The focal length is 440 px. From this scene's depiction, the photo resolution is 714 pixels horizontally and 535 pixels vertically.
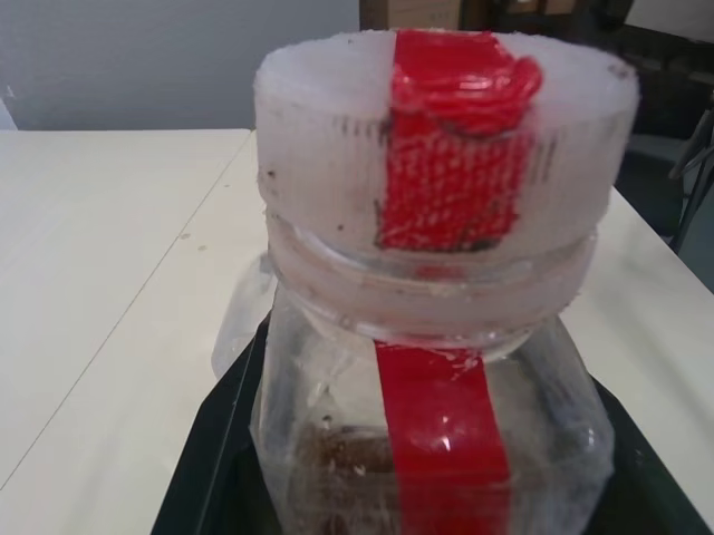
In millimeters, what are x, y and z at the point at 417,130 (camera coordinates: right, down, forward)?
(9, -20, 64)

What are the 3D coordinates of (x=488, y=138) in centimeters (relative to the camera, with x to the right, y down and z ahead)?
(1.9, -1.9, 6.4)

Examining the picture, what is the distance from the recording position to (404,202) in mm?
68

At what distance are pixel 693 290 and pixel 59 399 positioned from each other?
39.7cm

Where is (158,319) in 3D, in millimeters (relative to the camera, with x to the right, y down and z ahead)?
(-131, 34, 290)

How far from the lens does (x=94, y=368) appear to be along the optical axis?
0.851ft

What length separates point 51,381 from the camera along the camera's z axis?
253 mm

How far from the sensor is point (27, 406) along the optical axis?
0.240 metres

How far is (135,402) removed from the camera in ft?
0.781

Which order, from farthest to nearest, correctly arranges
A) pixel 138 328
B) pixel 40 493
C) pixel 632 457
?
1. pixel 138 328
2. pixel 40 493
3. pixel 632 457

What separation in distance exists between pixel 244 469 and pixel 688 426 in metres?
0.242

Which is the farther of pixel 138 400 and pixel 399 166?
pixel 138 400

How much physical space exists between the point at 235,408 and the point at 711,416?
0.254 meters

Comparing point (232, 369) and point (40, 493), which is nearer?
point (232, 369)

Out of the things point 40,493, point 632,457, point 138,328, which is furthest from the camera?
point 138,328

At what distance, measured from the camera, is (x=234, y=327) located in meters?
0.274

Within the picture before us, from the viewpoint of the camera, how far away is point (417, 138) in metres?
0.064

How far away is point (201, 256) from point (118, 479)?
180 mm

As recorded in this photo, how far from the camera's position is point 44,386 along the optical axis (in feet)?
0.823

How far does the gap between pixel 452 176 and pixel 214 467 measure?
0.053 meters

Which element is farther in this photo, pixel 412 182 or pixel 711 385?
pixel 711 385

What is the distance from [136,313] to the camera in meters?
0.296

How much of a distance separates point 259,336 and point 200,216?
1.157 feet
